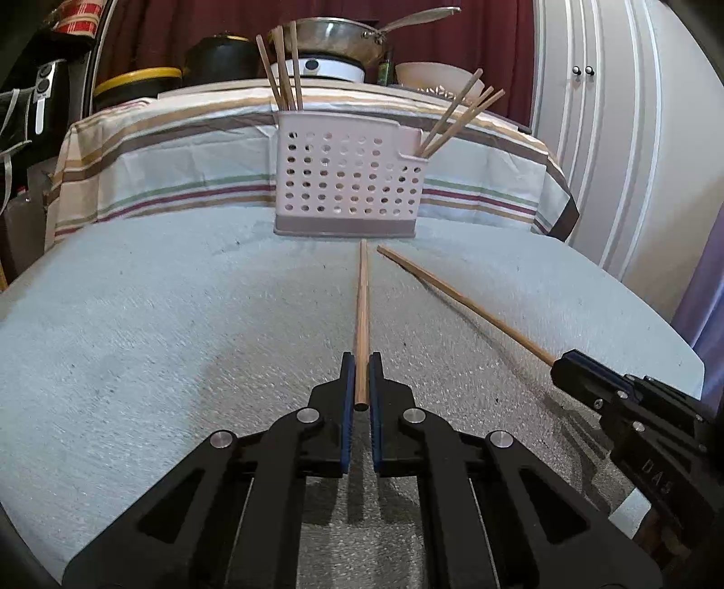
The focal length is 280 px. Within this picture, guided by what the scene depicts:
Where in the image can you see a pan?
[335, 37]

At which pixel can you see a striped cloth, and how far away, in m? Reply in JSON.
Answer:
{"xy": [158, 158], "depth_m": 0.395}

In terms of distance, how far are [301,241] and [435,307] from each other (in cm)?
16.6

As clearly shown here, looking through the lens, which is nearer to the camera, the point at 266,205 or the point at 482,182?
the point at 266,205

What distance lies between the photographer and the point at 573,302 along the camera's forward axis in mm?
255

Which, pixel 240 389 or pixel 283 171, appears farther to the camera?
pixel 283 171

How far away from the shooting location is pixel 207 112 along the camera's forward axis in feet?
1.234

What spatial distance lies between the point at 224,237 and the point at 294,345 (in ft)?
0.655

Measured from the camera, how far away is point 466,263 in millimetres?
303

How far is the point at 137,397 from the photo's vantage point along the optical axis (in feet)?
0.348

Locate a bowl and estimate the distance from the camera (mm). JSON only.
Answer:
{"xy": [434, 76], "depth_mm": 477}

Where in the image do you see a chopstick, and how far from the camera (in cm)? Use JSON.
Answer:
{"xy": [362, 308], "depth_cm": 18.9}

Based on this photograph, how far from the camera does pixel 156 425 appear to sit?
9.7 centimetres

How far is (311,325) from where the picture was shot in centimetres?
18.2

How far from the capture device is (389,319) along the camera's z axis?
19.8cm

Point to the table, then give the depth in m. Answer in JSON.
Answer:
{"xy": [136, 340], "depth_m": 0.140}

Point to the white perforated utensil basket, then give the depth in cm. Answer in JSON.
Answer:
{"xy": [349, 176], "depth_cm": 29.8}

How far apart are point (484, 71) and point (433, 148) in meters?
0.938

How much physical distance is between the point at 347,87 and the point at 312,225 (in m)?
0.383

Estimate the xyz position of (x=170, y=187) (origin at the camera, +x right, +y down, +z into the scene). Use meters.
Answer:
(-0.386, -0.213, 0.434)

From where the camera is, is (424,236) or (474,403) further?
(424,236)

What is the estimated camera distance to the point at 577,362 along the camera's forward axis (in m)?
0.118

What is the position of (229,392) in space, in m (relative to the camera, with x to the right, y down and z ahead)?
(-0.069, 0.051, 0.127)
